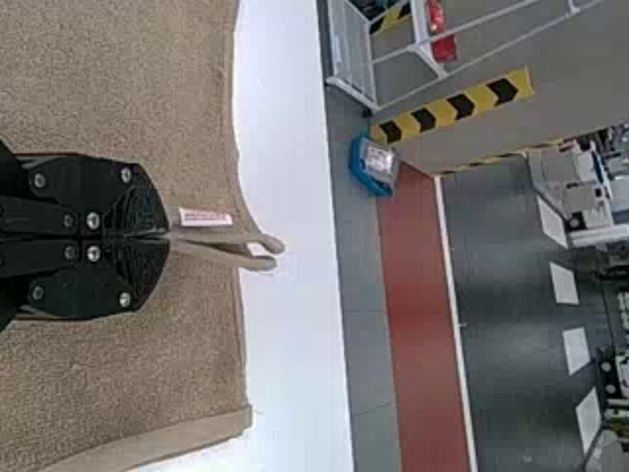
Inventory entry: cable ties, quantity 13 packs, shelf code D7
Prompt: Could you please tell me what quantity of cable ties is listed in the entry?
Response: The entry lists 13 packs of cable ties.

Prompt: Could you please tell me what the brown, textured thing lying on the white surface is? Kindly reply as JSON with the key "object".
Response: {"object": "towel or cloth"}

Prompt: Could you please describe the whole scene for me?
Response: In the foreground, a black gripper pinches a fold of brown fabric that is spread on a white tabletop. Beyond the table is an indoor space with a grey floor, a red strip, white markings and yellow-and-black hazard stripes. A blue container sits on the floor, and various equipment can be seen at the far side.

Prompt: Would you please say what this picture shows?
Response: A black gripper is holding part of a brown cloth on a white table, with a workshop-like space in the background.

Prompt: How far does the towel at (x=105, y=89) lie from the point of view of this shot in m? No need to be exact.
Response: About 0.3 m

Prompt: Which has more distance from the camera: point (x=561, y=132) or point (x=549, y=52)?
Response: Point (x=561, y=132)

